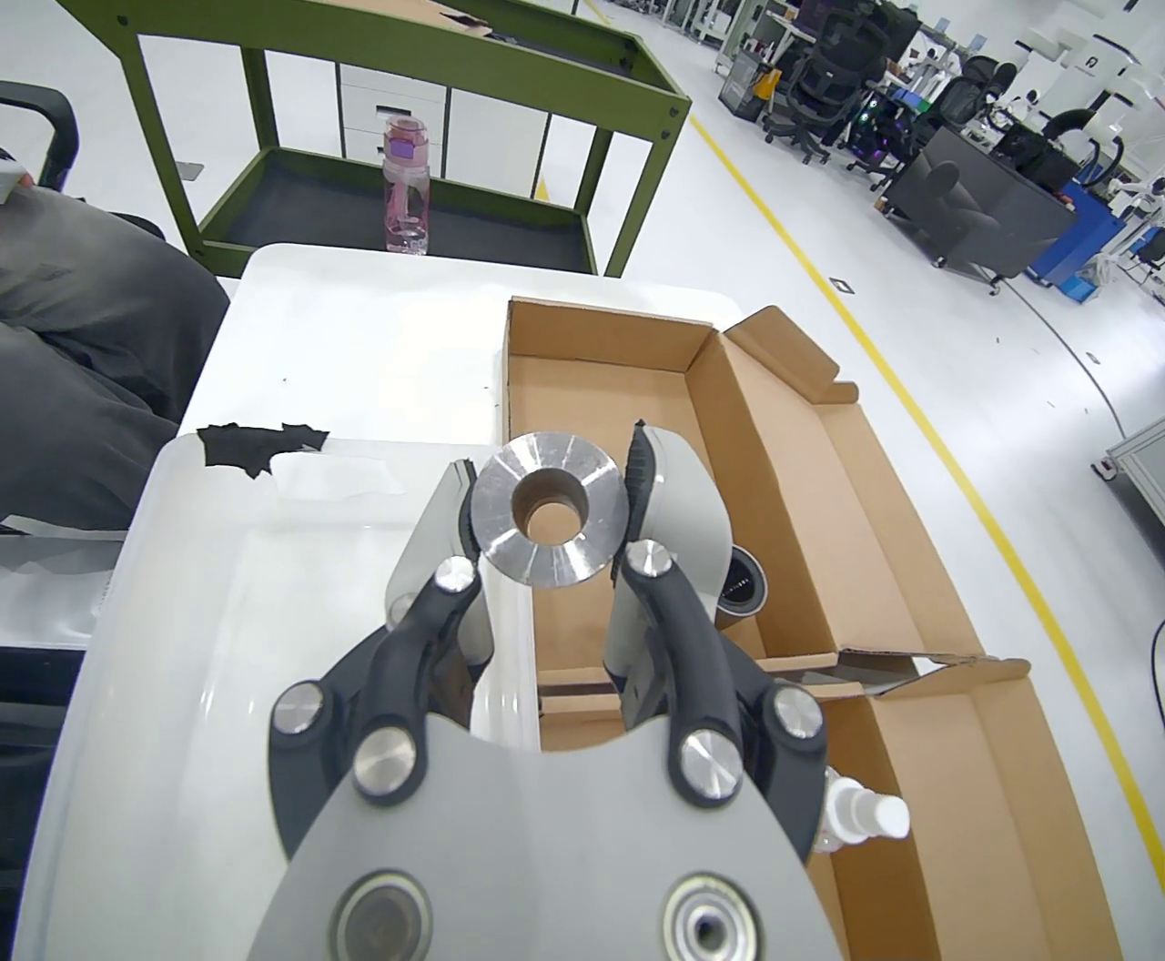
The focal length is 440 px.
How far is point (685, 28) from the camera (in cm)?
475.8
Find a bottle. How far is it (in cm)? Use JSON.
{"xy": [406, 138], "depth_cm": 64.1}
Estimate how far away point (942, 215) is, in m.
2.765
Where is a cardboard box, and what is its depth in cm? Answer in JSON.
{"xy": [993, 872], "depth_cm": 26.1}
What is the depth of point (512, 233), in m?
0.911
